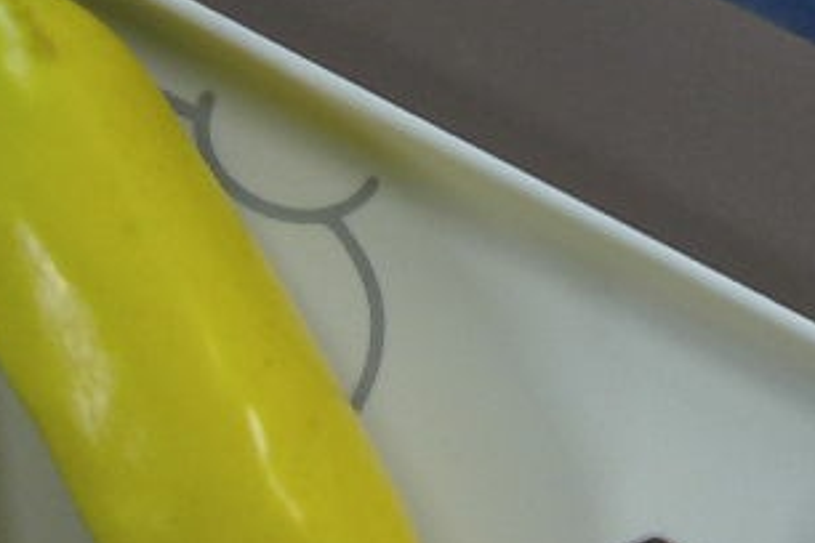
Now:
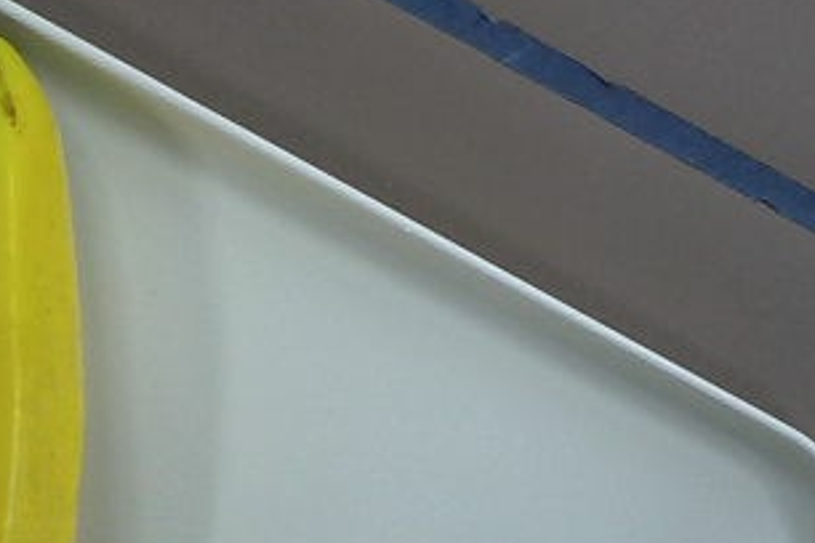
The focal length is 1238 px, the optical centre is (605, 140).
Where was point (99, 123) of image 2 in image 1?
[650, 334]
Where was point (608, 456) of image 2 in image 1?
out of view
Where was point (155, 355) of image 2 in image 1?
out of view
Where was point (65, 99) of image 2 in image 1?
[606, 304]
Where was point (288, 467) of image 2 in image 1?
out of view
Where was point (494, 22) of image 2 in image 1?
out of view
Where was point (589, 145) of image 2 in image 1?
out of view
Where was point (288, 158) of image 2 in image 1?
out of view
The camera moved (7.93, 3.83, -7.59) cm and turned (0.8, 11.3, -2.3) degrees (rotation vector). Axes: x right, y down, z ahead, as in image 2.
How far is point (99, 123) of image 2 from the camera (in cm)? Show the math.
Match in image 1: (650, 334)
Lens distortion: small
Corrected for the turn = (650, 334) rotated by (-0.8, -11.3, 2.3) degrees = (396, 351)
Disparity in x = 396 − 99 = 297 px
Pixels from centre = 396 − 605 = -209 px
Depth = (focal length × move right − pixels from centre × move ahead) ÷ disparity = (1238 × 7.93 − (-209) × (-7.59)) ÷ 297 = (9817.34 − 1586.31) ÷ 297 = 8231.03 ÷ 297 = 27.7 cm
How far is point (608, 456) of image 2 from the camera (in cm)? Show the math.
Match in image 1: out of view, so can't triangulate
Depth by eye ≈ 30.5 cm
